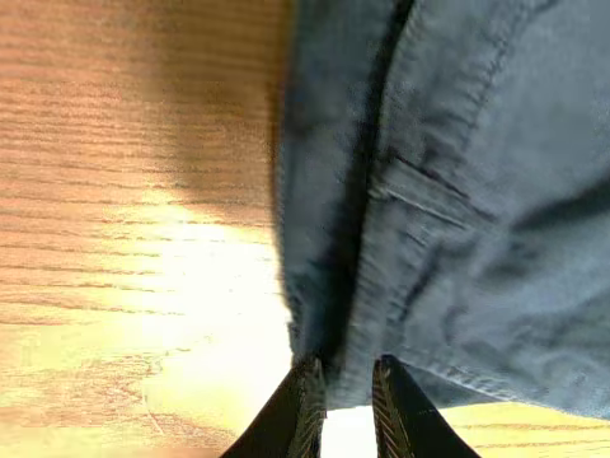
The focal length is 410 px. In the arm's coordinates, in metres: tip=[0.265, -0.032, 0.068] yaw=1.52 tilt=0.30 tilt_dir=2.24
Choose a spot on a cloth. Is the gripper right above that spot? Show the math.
Cloth: at (516, 158)
Where the gripper would land: (302, 262)
Error right in the image: about 0.094 m
Error up in the image: about 0.041 m
Image right, in the arm's axes = (cos(yaw), sin(yaw)) = (cos(1.52), sin(1.52)) = (0.051, 0.999)
Image up, in the arm's axes = (-sin(yaw), cos(yaw)) = (-0.999, 0.051)
Move = error right * image right + error up * image up = 0.094 * (0.051, 0.999) + 0.041 * (-0.999, 0.051) = (-0.036, 0.096) m
Goal = tip + move = (0.265, -0.032) + (-0.036, 0.096) = (0.229, 0.064) m
Length of the move = sqrt((-0.036)^2 + 0.096^2) = 0.103 m
Lined up (within 0.02 m)? 0.103 >= 0.02, so no
